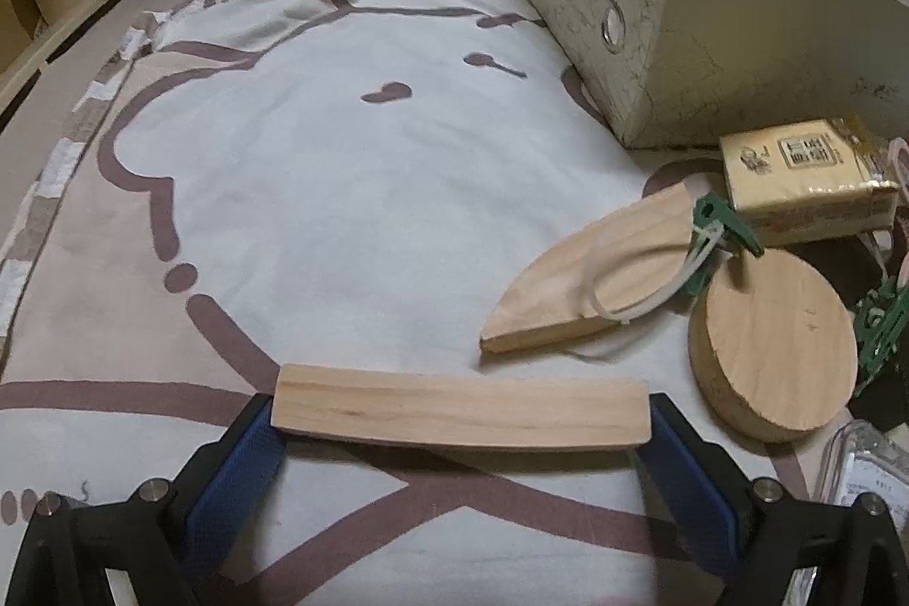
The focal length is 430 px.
Sweeping a vertical line from the image's left edge toward its right, would it reach the round wooden disc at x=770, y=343 before the wood block at x=407, y=409?
Answer: no
From the camera's view, the space between the round wooden disc and the wood block at x=407, y=409 lies on which side of the wood block at x=407, y=409, left or right?
Answer: right
